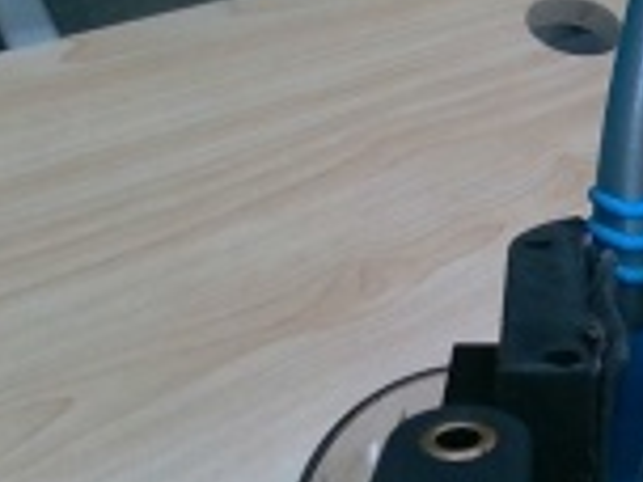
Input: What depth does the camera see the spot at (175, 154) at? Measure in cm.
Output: 38.1 centimeters, roughly.
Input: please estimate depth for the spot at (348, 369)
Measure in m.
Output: It's roughly 0.315 meters from the lens.
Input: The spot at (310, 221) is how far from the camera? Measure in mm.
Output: I'd estimate 358 millimeters.
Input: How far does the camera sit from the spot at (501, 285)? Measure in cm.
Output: Its depth is about 33.6 centimeters.
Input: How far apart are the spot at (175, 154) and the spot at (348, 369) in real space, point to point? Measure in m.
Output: ~0.120 meters
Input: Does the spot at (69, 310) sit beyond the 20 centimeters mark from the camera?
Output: Yes.
